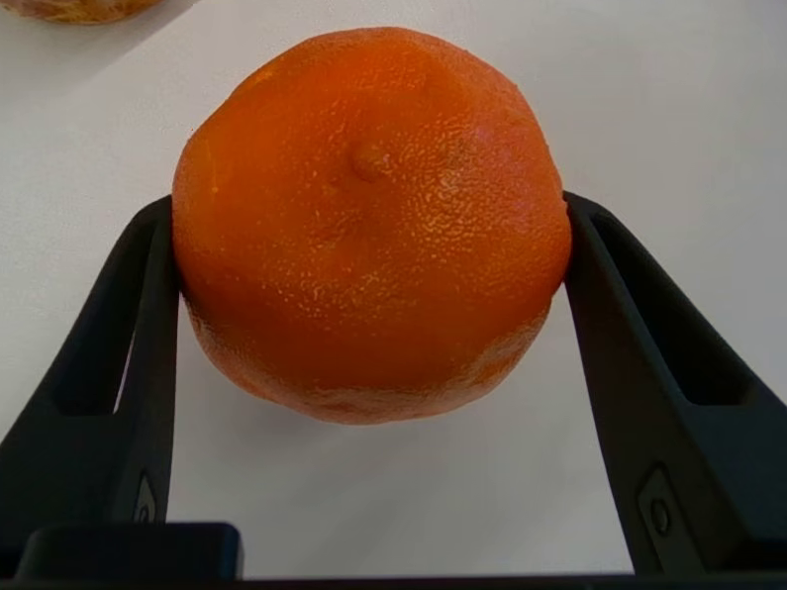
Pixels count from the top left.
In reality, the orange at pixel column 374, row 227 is 2.5 in wide.
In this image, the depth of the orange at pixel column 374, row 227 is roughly 3.5 in.
